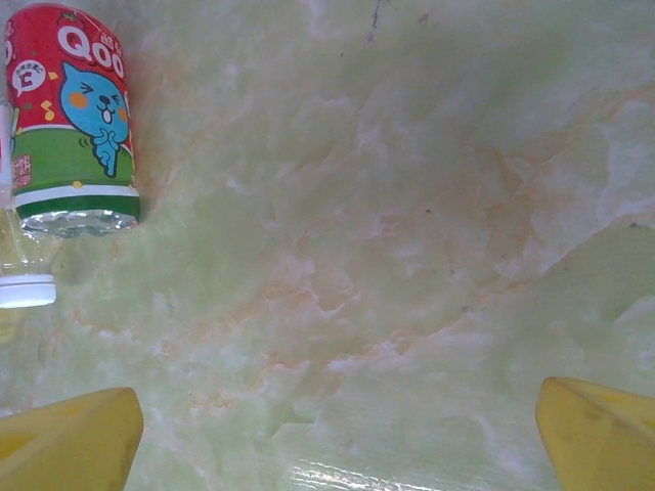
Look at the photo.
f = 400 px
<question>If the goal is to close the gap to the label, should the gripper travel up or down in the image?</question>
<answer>up</answer>
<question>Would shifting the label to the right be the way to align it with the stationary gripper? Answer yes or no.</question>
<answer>yes</answer>
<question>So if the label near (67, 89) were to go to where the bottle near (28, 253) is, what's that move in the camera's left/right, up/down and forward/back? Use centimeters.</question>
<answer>left by 4.9 centimeters / down by 8.8 centimeters / forward by 3.6 centimeters</answer>
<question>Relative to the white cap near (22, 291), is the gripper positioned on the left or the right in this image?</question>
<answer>right</answer>
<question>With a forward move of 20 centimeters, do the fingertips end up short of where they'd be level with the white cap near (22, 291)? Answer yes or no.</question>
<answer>no</answer>
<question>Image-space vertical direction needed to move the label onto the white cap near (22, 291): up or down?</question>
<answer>down</answer>
